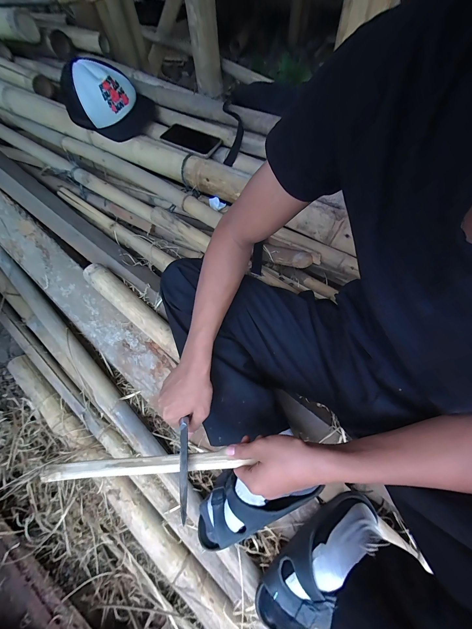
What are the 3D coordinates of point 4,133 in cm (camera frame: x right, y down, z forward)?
(-75.2, -58.6, 81.6)

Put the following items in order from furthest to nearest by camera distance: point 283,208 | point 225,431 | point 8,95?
point 8,95 > point 225,431 > point 283,208

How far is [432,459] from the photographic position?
0.256 m

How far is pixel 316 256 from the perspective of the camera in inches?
24.29

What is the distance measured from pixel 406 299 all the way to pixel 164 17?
4.779ft

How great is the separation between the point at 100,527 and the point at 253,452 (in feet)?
1.991

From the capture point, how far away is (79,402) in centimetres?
58.9

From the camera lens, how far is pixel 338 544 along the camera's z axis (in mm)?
381

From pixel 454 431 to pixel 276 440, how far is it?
0.609 ft

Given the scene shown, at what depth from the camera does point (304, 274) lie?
2.335 ft

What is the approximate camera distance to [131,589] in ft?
1.976

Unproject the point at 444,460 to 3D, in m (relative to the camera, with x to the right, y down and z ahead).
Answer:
(0.209, 0.146, 0.253)

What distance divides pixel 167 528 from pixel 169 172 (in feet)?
2.794

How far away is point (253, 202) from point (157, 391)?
1.470 feet

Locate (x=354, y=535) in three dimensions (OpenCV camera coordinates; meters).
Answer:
(0.179, 0.332, 0.378)

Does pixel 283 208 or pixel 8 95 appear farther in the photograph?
pixel 8 95

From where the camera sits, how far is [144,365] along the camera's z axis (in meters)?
0.582

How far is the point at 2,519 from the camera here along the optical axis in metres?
0.552

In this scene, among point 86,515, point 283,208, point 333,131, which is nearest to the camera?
point 333,131

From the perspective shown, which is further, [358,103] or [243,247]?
[243,247]

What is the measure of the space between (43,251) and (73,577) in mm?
799

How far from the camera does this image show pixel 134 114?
698mm
